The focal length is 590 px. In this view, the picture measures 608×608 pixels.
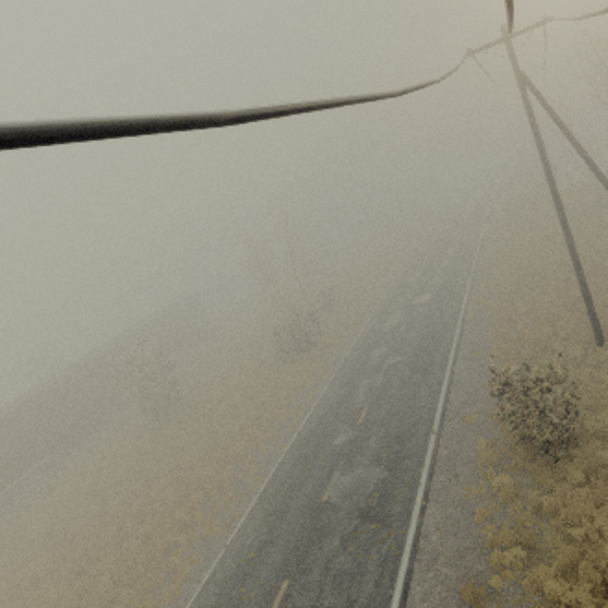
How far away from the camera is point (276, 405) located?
32.2 m

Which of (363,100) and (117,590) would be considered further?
(117,590)

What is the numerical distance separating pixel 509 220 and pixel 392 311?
1796cm

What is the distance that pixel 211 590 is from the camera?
62.4 ft

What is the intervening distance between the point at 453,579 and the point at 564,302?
17.0 meters

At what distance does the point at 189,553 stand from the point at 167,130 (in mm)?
22649

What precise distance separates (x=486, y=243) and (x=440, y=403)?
2598 cm

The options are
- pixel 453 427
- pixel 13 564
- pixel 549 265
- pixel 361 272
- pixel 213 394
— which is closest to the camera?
pixel 453 427

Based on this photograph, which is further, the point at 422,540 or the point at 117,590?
the point at 117,590

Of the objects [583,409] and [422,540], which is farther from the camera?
[583,409]

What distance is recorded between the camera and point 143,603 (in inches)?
813

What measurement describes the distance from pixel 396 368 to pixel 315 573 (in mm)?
13422

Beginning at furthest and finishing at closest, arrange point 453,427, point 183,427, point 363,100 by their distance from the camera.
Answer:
point 183,427, point 453,427, point 363,100

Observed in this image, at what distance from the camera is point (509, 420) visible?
57.0 ft

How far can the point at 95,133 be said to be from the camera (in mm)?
1785

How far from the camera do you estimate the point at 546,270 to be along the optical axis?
3297cm
